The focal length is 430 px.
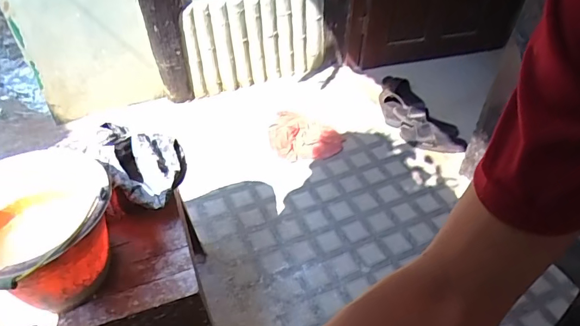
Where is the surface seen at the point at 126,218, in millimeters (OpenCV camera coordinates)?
(-338, 115, 898)

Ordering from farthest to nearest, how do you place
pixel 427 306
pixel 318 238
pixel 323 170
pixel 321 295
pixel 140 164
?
pixel 323 170, pixel 318 238, pixel 321 295, pixel 140 164, pixel 427 306

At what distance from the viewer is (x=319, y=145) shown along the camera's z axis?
175.2 cm

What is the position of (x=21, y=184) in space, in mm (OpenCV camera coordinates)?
(-494, 40, 799)

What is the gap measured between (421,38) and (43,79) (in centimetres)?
171.3

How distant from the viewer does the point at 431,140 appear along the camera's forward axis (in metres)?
1.76

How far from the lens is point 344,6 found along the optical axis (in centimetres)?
186.2

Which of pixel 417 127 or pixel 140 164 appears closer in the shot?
pixel 140 164

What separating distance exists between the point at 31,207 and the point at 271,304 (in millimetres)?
720

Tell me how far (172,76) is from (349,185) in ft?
2.86

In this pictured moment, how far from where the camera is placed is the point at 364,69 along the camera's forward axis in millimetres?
2154

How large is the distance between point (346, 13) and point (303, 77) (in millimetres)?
367

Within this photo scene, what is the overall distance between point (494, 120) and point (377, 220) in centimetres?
50.2

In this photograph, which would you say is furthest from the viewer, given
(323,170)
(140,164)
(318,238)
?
(323,170)

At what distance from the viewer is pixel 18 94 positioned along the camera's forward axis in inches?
78.49

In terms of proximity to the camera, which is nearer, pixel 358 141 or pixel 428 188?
pixel 428 188

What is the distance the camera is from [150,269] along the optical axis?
84.2cm

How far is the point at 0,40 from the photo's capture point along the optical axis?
2288 millimetres

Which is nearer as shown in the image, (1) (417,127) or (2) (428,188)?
(2) (428,188)

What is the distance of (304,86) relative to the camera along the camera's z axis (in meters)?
2.09

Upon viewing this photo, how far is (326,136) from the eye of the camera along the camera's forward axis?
176.6 centimetres

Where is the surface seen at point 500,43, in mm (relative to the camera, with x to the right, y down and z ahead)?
(1021, -581, 2102)

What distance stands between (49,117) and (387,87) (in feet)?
4.82
